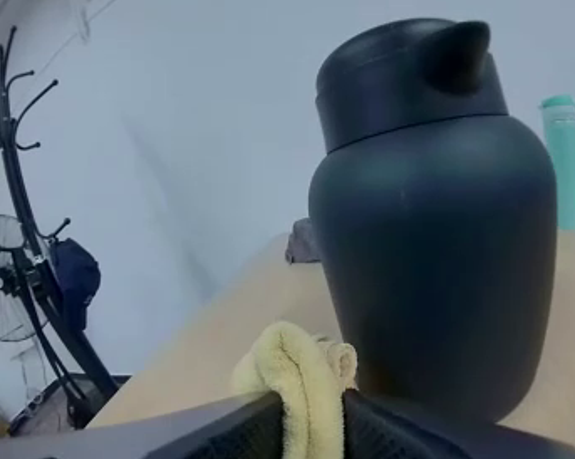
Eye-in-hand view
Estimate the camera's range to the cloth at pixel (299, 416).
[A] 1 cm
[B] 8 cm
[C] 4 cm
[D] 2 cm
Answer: B
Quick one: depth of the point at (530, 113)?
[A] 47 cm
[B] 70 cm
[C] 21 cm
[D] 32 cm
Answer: B
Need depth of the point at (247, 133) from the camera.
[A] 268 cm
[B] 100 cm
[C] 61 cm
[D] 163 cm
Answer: B
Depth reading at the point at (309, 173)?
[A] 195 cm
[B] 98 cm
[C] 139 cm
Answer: B
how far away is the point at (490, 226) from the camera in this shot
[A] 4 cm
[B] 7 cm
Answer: B
